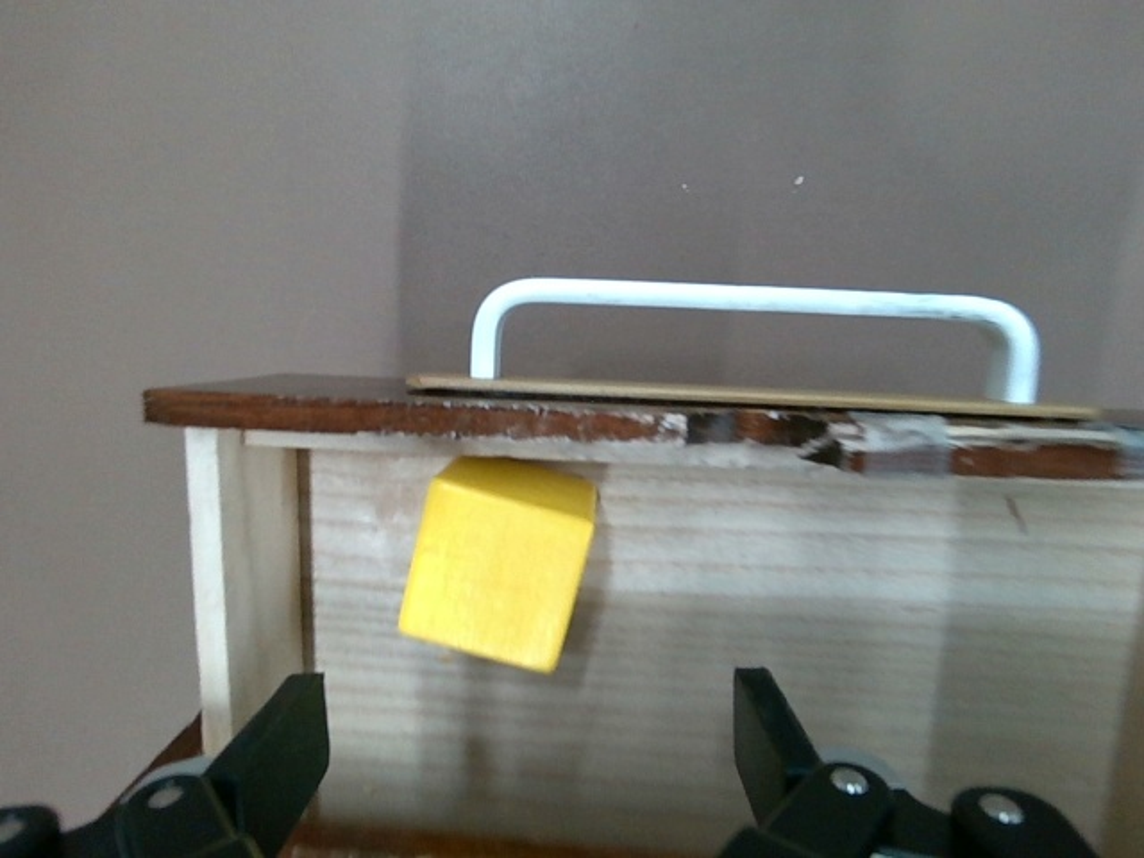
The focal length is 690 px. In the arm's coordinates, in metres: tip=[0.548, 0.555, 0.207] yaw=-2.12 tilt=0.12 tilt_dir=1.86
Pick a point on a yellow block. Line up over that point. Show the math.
Yellow block: at (506, 522)
Where the gripper would land: (548, 609)
Gap right in the image: about -0.011 m
Gap up in the image: about 0.026 m
Image right, in the arm's axes = (cos(yaw), sin(yaw)) = (cos(-2.12), sin(-2.12)) = (-0.522, -0.853)
Image up, in the arm's axes = (-sin(yaw), cos(yaw)) = (0.853, -0.522)
Move = gap right * image right + gap up * image up = -0.011 * (-0.522, -0.853) + 0.026 * (0.853, -0.522) = (0.028, -0.004) m
Target = tip + move = (0.548, 0.555) + (0.028, -0.004) = (0.576, 0.551) m
Length of the move = sqrt(0.028^2 + (-0.004)^2) = 0.028 m
Lined up before the move (within 0.02 m)? 0.028 >= 0.02, so no
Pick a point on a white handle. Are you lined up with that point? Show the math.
White handle: at (1014, 365)
Where the gripper would land: (548, 609)
Gap right in the image: about 0.136 m
Gap up in the image: about 0.068 m
Image right, in the arm's axes = (cos(yaw), sin(yaw)) = (cos(-2.12), sin(-2.12)) = (-0.522, -0.853)
Image up, in the arm's axes = (-sin(yaw), cos(yaw)) = (0.853, -0.522)
Move = gap right * image right + gap up * image up = 0.136 * (-0.522, -0.853) + 0.068 * (0.853, -0.522) = (-0.013, -0.152) m
Target = tip + move = (0.548, 0.555) + (-0.013, -0.152) = (0.535, 0.403) m
Length of the move = sqrt((-0.013)^2 + (-0.152)^2) = 0.153 m
Lined up (within 0.02 m)? 0.153 >= 0.02, so no
